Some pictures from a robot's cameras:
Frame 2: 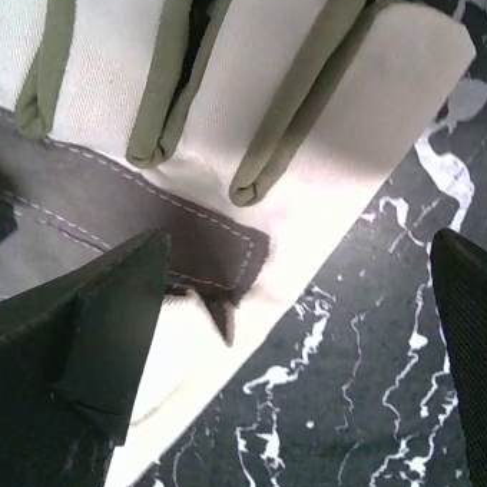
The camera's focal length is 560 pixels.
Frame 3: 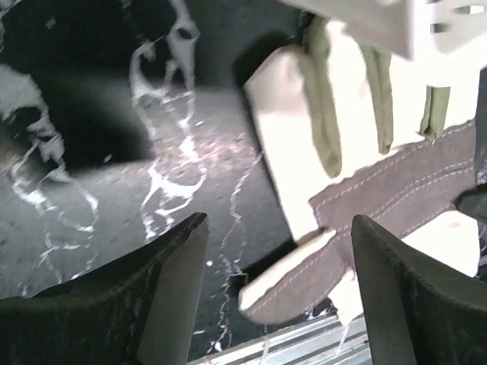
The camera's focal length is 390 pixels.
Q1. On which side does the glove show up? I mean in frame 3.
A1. right

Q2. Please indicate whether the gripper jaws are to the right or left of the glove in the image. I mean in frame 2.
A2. right

